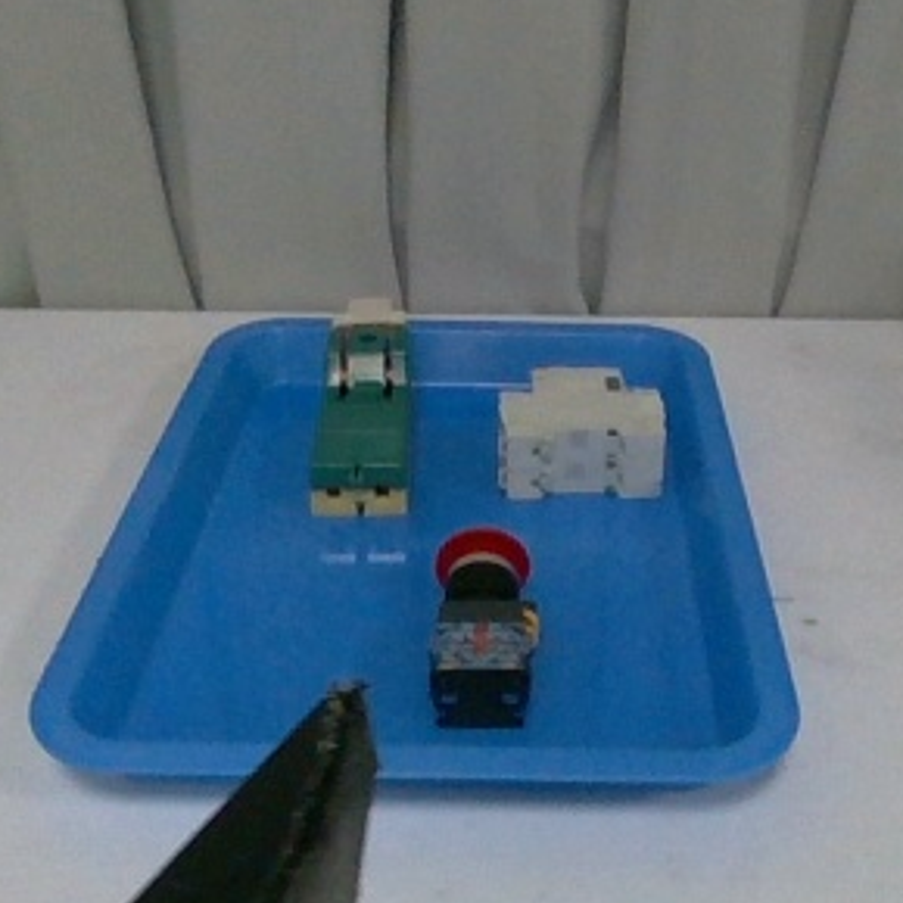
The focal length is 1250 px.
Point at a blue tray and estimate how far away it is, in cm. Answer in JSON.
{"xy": [185, 699], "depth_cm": 48.1}
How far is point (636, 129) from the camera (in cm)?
68.1
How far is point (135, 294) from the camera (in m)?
0.751
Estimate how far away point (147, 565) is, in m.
0.509
